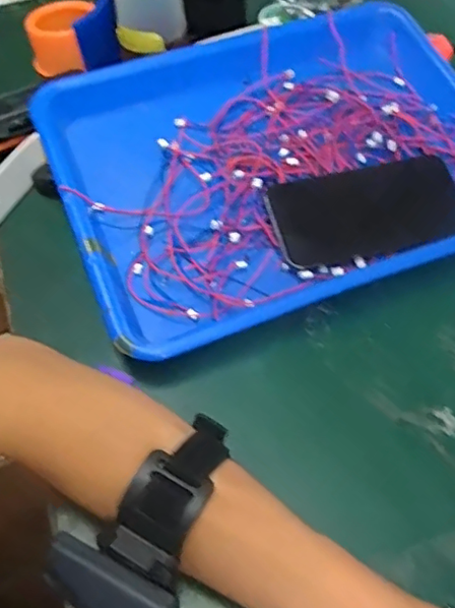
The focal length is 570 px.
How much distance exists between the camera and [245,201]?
1.413 feet

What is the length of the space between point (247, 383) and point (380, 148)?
0.726 feet

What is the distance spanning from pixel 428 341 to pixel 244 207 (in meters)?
0.162

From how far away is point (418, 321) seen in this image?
1.271 ft

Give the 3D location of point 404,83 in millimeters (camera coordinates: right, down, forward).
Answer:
(152, -188, 498)

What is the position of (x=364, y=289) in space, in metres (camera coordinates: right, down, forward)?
(0.097, -0.010, 0.405)

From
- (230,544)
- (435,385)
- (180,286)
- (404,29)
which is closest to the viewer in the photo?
(230,544)

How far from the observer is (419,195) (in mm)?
443

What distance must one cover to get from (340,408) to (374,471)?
4.3cm

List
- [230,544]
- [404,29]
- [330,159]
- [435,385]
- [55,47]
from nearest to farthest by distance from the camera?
[230,544] < [435,385] < [330,159] < [404,29] < [55,47]

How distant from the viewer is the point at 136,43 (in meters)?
0.515

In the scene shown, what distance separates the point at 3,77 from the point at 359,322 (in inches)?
20.29

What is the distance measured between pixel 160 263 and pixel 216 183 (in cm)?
7.8

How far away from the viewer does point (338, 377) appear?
367 millimetres

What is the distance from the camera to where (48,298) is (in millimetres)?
456

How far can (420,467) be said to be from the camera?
330 millimetres

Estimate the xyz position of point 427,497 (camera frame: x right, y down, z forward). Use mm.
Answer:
(113, 110, 320)

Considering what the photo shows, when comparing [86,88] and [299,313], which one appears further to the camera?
[86,88]

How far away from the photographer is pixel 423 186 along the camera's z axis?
17.49 inches

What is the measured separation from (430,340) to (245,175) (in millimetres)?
182

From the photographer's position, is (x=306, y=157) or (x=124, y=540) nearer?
(x=124, y=540)

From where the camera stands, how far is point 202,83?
478 mm

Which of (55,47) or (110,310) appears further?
(55,47)
